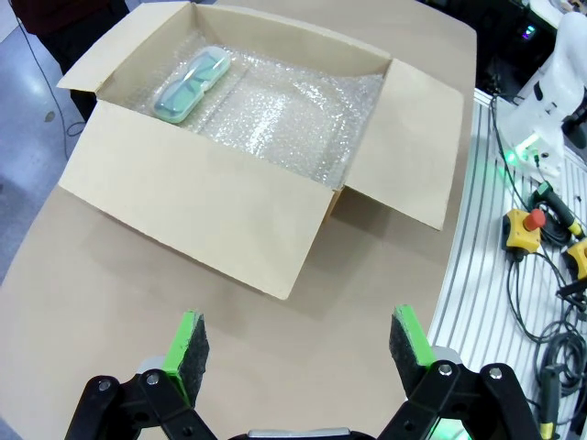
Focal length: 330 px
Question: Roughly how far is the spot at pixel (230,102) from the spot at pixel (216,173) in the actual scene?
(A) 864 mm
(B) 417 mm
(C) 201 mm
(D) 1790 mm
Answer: C

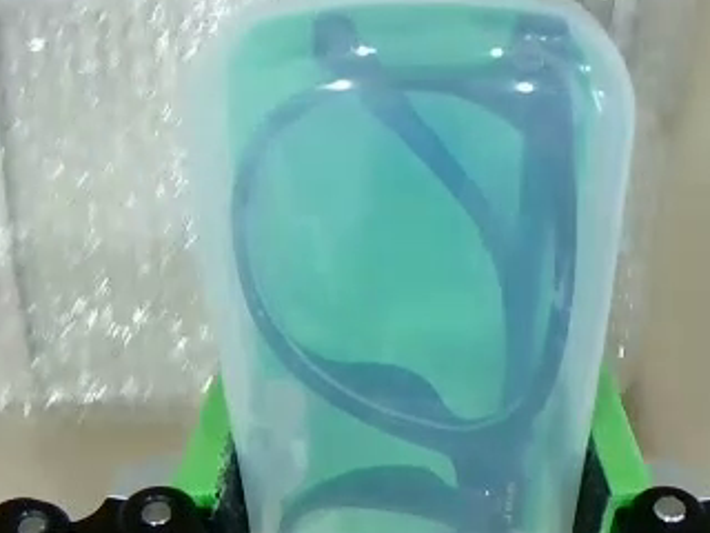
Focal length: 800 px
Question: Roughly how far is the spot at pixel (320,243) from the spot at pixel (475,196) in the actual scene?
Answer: 21 mm

